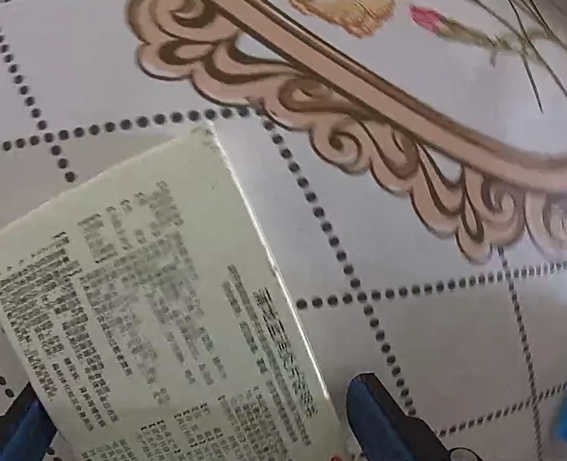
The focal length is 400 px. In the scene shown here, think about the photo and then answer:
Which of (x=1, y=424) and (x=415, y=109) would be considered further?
(x=415, y=109)

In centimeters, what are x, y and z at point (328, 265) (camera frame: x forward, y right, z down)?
(14.8, 1.7, 1.3)

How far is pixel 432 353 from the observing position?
0.520 ft

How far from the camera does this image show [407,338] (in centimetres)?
15.5

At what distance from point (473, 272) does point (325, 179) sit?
0.078m

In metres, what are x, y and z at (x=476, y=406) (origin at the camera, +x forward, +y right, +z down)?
(0.166, 0.099, 0.081)

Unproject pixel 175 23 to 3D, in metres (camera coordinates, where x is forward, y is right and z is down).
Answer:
(0.134, -0.037, -0.080)

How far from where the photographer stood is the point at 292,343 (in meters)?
0.107

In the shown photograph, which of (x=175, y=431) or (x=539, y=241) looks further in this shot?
(x=539, y=241)

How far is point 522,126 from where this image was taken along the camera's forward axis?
0.540 ft

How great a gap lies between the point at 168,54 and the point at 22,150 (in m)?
0.066

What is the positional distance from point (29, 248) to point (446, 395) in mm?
175

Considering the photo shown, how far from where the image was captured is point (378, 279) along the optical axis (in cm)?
15.2

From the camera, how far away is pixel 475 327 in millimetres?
162

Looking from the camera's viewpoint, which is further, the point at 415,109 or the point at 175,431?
the point at 415,109

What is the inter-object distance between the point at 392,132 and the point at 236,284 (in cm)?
9.1

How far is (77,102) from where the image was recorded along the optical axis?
12.9cm

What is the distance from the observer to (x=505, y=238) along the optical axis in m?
0.163

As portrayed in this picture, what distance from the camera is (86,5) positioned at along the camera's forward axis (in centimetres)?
12.7

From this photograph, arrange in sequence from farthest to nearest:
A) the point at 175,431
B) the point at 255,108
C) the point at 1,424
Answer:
the point at 255,108, the point at 175,431, the point at 1,424

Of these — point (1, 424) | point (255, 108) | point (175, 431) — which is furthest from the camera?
point (255, 108)

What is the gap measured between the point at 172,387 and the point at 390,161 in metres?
0.112

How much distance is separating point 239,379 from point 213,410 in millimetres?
11
